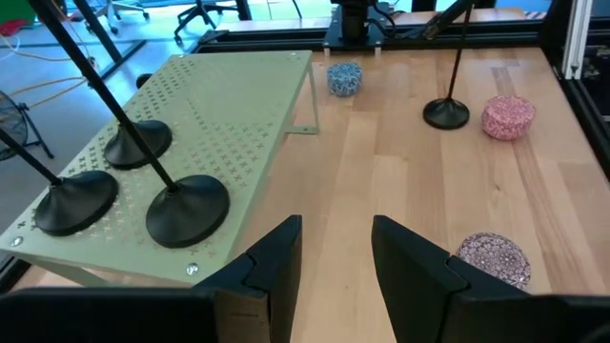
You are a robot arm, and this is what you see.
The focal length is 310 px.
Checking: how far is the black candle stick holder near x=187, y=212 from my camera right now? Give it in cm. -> 23.7 centimetres
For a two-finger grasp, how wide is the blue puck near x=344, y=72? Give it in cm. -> 5.7 centimetres
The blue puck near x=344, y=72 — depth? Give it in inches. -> 21.5 inches
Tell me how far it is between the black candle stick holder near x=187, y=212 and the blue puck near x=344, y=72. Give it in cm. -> 40.6 centimetres
